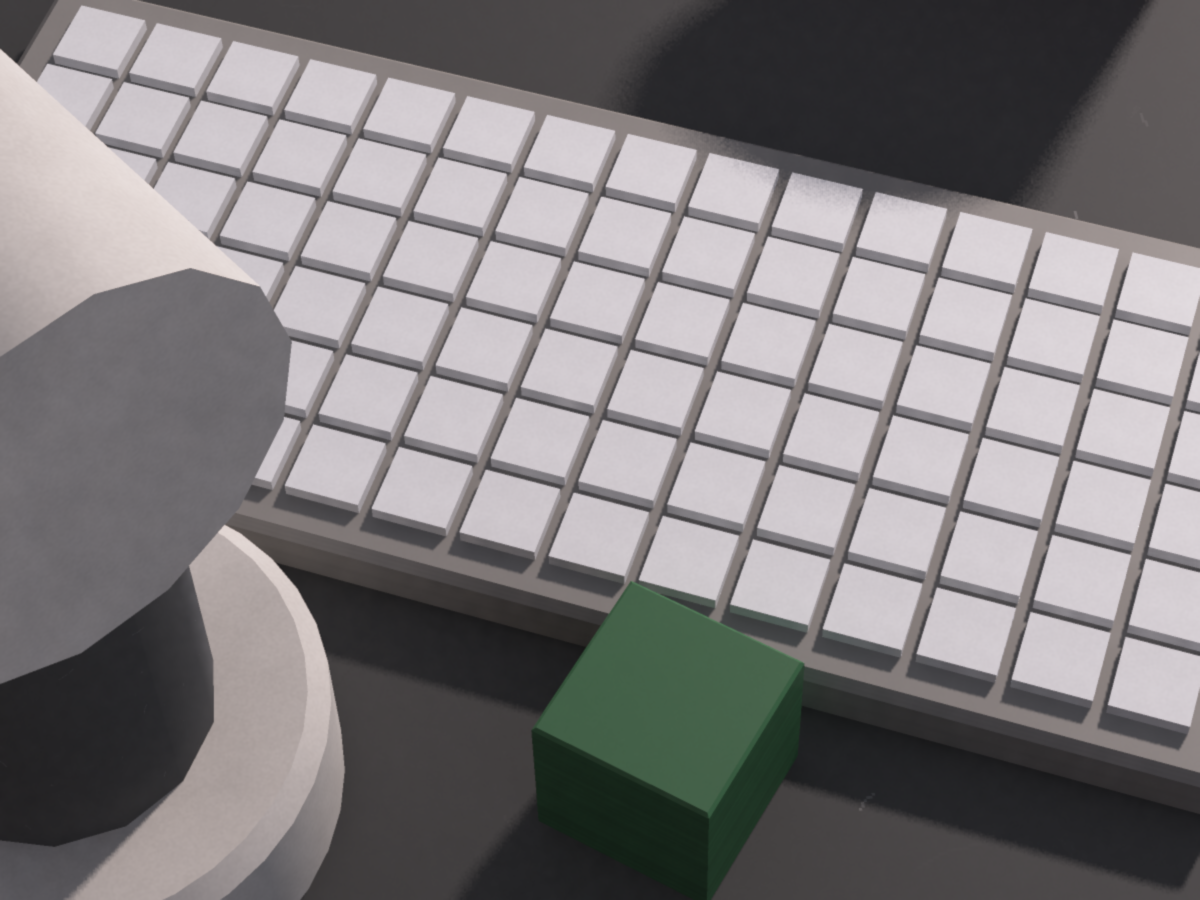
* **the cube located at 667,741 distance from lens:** 52.6 centimeters
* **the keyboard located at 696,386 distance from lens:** 59.8 centimeters
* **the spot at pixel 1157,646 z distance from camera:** 56.0 centimeters
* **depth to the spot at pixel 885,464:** 58.5 centimeters
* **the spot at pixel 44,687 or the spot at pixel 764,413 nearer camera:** The spot at pixel 44,687
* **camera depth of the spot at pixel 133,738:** 50.4 centimeters
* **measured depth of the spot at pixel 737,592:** 56.9 centimeters
